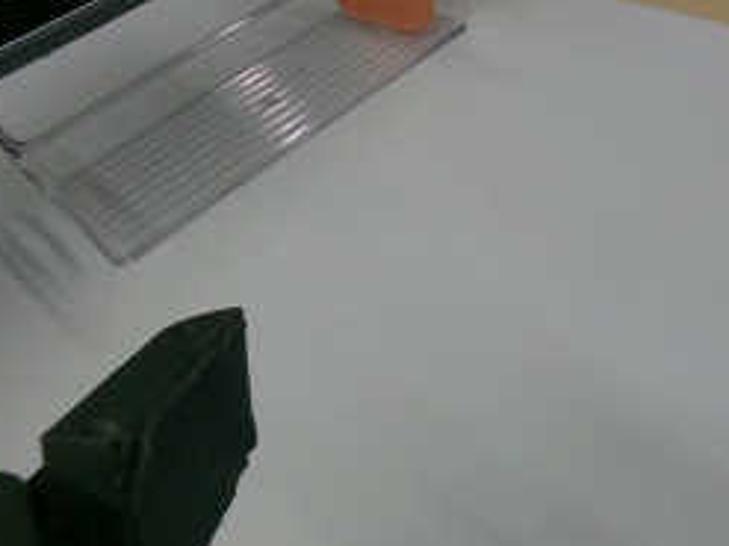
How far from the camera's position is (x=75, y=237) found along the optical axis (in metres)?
0.344

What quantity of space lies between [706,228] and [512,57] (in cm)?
16.5

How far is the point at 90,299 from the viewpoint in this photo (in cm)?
31.0

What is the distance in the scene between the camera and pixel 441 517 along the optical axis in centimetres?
20.1

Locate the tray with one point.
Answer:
(84,157)

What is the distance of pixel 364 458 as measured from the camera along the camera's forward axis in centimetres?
22.1

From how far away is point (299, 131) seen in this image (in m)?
0.359

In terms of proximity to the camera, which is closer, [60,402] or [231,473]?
[231,473]

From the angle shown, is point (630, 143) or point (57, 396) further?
point (630, 143)

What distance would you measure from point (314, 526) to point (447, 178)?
17.2cm

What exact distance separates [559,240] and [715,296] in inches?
2.60

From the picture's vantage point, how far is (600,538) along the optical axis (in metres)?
0.183

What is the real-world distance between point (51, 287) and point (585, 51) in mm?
303

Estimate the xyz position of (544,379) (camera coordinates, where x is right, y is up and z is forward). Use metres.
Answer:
(0.065, -0.038, 0.224)

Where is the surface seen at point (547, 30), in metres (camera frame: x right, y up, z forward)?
(0.109, 0.143, 0.376)

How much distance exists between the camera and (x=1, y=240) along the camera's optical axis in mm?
356

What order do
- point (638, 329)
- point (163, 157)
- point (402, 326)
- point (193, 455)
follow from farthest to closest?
point (163, 157)
point (402, 326)
point (638, 329)
point (193, 455)

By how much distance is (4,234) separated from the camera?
35.9 centimetres
